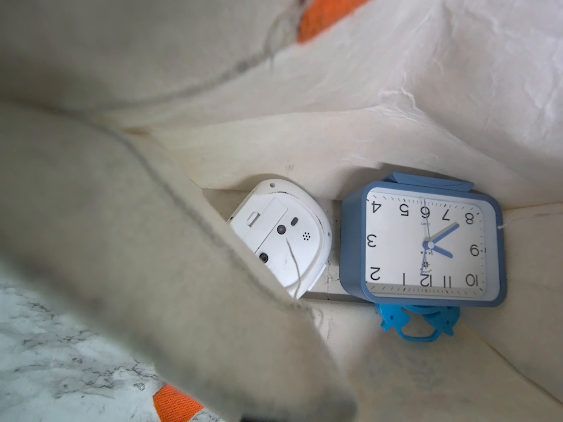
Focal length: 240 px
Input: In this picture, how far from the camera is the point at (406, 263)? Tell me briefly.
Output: The point at (406, 263) sits 20.8 centimeters from the camera.
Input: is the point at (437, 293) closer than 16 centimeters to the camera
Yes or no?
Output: No.
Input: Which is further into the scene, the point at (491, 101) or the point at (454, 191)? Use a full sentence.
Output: As for the point at (491, 101) and the point at (454, 191), the farther away is the point at (454, 191).
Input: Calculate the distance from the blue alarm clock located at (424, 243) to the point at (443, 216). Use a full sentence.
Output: As the crow flies, the blue alarm clock located at (424, 243) to the point at (443, 216) is 3.1 centimeters.
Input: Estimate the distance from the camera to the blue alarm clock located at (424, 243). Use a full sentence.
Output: The distance between the lens and the blue alarm clock located at (424, 243) is 21.2 centimeters.
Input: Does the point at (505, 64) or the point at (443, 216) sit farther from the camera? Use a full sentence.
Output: Given the point at (505, 64) and the point at (443, 216), the farther one from the lens is the point at (443, 216).
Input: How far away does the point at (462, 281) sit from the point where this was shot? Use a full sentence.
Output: The z-distance from the camera to the point at (462, 281) is 21.7 centimeters.
